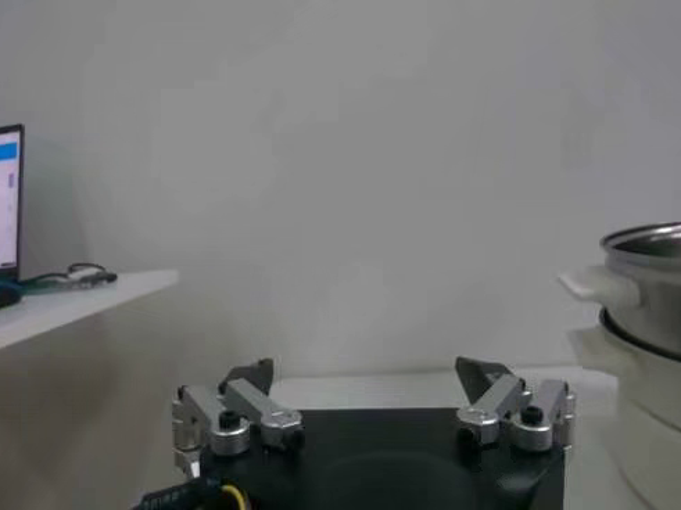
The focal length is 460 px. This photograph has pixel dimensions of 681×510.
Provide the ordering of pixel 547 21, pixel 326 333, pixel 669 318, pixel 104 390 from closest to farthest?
pixel 669 318
pixel 547 21
pixel 326 333
pixel 104 390

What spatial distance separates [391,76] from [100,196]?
53.5 cm

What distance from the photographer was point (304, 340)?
757mm

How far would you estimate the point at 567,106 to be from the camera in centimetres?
63.2

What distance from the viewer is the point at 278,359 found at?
771mm

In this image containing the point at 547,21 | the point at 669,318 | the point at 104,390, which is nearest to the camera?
the point at 669,318

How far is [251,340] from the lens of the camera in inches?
30.52

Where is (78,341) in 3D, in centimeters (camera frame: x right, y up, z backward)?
(-48.7, -16.1, -84.0)

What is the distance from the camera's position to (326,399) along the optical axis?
65.6cm

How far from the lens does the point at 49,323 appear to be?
43.4cm

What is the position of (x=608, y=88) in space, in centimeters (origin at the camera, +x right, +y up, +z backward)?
(36.6, 22.8, -61.9)

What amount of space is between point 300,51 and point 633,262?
0.551m

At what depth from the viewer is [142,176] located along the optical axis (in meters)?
0.774

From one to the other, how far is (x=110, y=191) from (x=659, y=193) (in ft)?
2.818

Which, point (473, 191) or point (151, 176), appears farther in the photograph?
point (151, 176)

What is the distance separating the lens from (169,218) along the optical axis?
774mm

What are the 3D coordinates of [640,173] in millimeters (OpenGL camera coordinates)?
(416, 112, -626)

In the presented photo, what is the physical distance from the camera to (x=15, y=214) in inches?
27.08

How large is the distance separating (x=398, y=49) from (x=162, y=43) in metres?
0.380

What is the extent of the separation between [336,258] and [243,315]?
0.624ft

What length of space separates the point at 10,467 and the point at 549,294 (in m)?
1.069

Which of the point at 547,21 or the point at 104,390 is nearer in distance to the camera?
the point at 547,21

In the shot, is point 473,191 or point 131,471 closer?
point 473,191
